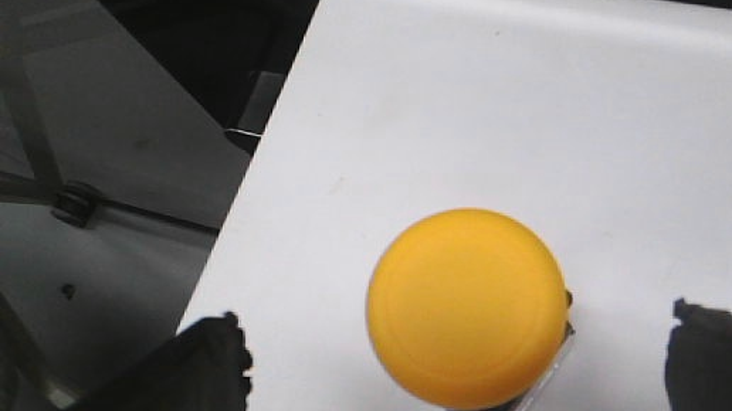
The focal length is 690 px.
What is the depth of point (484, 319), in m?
0.127
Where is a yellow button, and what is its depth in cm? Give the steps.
Location: (468, 301)
Opposite edges: (395, 379), (537, 238)
Size in the image = sqrt((537 - 395)^2 + (379 - 238)^2) = 200 px
True size: about 3.7 cm
Distance = focal length * true size / size in the image = 690 * 3.7 / 200 = 12.8 cm
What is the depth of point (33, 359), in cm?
62.2
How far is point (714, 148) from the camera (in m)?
0.214
